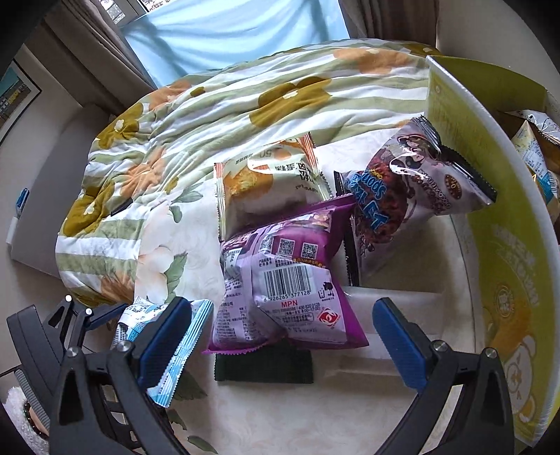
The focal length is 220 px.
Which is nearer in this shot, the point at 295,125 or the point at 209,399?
the point at 209,399

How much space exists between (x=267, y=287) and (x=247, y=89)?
795mm

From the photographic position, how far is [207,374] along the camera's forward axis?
18.3 cm

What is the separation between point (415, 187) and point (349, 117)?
47.6 centimetres

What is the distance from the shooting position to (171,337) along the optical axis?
86 mm

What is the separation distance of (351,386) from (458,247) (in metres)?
0.163

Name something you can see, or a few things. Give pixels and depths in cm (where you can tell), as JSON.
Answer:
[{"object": "orange bag", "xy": [269, 182], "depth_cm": 18.0}, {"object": "yellow box", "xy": [490, 217]}, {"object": "pale blue curtain", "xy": [228, 31]}, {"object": "dark cookie bag", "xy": [413, 185], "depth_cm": 11.8}, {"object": "flowered quilt", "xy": [217, 112], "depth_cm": 66.7}]

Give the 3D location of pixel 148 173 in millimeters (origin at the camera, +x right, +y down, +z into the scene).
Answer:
(-530, -261, 713)

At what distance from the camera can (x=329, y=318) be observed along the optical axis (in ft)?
0.399

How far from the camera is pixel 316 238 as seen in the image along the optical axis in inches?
5.62

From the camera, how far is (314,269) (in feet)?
0.439

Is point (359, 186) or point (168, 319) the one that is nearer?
point (168, 319)

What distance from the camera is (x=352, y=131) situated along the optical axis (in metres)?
0.476

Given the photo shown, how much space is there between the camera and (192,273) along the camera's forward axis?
0.773 ft

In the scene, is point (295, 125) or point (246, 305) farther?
point (295, 125)

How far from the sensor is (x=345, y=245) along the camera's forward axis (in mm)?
182

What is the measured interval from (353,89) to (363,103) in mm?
82

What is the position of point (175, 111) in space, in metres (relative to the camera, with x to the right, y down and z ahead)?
(-0.455, -0.549, 0.732)
